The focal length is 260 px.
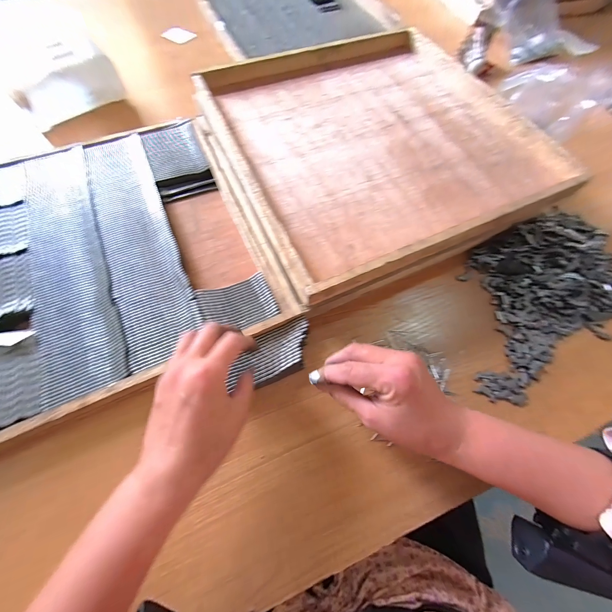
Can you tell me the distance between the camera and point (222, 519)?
246 mm

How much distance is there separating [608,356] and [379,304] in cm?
28.9

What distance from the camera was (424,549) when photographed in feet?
1.031

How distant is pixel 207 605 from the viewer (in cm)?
22.1

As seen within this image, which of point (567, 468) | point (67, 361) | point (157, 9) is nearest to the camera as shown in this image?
point (567, 468)

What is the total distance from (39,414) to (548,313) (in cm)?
58.5

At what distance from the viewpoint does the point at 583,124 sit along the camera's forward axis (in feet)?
1.919

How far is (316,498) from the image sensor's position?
0.253 meters

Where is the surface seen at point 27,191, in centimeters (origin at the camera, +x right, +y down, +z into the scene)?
(-38.7, -16.0, 36.3)

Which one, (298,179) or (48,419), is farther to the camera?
(298,179)

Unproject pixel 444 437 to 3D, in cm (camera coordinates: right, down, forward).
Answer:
(10.7, 10.1, 20.2)

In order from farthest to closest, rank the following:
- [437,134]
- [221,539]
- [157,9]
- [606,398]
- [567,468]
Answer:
[157,9] → [437,134] → [606,398] → [221,539] → [567,468]

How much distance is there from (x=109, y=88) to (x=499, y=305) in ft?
2.297

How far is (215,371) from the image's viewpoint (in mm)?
194

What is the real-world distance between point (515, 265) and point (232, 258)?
15.02 inches

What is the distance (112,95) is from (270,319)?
0.504m

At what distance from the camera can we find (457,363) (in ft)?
1.019

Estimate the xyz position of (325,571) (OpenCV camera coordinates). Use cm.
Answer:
(1.8, 23.7, 23.3)

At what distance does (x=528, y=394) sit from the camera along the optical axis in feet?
0.991

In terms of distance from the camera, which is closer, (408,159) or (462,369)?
(462,369)

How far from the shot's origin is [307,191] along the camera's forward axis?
0.325 m

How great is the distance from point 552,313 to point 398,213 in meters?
0.246
